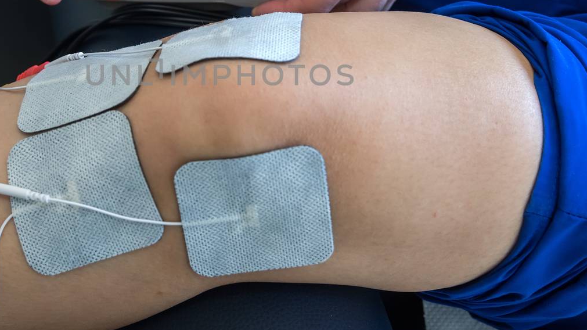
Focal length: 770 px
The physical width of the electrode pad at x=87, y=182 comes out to 5 cm.
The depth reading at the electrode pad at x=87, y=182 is 27 cm.
